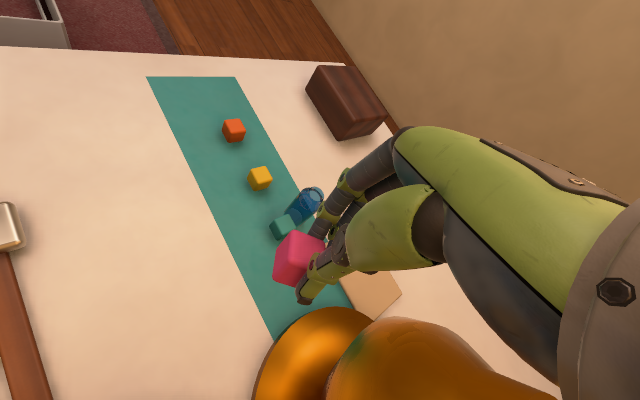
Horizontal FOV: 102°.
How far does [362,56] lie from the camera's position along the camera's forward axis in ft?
8.260

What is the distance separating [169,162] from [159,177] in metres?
0.030

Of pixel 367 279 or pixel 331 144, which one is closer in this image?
pixel 367 279

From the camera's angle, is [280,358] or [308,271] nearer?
[308,271]

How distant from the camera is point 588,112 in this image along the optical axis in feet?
5.036

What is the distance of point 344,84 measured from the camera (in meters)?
0.579

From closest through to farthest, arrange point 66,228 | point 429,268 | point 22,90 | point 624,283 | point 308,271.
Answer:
point 624,283
point 308,271
point 66,228
point 22,90
point 429,268

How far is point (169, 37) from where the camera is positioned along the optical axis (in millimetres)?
1577

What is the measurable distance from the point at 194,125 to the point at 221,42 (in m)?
1.754

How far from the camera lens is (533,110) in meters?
1.713

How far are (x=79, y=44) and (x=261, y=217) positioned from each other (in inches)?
63.44

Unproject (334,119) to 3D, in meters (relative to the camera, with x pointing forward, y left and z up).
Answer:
(0.575, -0.032, 0.178)

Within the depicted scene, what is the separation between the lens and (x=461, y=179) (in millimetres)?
72

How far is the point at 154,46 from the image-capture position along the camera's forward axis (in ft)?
4.927

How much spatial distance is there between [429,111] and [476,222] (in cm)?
244.1

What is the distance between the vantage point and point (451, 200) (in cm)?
7.1

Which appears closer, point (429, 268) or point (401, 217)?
point (401, 217)

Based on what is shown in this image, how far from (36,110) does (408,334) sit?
51.6 cm

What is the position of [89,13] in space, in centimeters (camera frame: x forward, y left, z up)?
(139.5, 123.5, 99.9)

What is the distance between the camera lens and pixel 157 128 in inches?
15.94

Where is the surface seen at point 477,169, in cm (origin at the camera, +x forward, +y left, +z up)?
(7.1, -4.3, 0.8)

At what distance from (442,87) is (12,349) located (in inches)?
96.66

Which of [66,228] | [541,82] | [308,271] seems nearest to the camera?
[308,271]
